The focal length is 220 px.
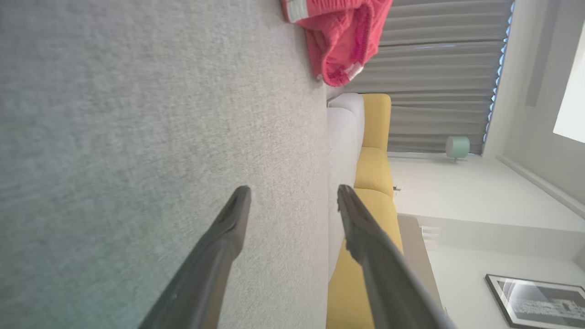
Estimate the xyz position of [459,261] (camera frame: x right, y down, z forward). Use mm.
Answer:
(1354, 702, 1766)

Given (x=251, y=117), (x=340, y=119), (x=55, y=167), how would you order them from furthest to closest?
(x=340, y=119) > (x=251, y=117) > (x=55, y=167)

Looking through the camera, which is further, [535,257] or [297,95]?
[535,257]

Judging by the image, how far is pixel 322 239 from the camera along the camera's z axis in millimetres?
363

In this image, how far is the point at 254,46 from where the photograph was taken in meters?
0.141

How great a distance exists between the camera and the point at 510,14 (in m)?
2.570

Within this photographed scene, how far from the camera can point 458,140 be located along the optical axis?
285.6 centimetres

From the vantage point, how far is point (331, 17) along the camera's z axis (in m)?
0.200

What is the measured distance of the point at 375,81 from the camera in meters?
3.348

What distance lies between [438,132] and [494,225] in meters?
2.012

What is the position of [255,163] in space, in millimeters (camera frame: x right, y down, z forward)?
(-25, -8, 153)

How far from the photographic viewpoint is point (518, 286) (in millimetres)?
1464

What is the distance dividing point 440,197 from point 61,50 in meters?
2.626

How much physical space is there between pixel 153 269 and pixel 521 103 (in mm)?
4220

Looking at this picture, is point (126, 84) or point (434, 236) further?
point (434, 236)

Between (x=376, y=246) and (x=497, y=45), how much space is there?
13.479ft

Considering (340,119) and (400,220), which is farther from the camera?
(400,220)

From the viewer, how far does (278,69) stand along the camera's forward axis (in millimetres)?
174

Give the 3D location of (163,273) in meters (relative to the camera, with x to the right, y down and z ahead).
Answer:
(-0.058, 0.045, 0.099)

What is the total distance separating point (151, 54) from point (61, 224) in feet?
0.219

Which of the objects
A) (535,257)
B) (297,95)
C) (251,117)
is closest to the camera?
(251,117)

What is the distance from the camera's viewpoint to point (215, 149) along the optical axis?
0.388 ft

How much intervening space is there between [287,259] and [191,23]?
19.6 cm
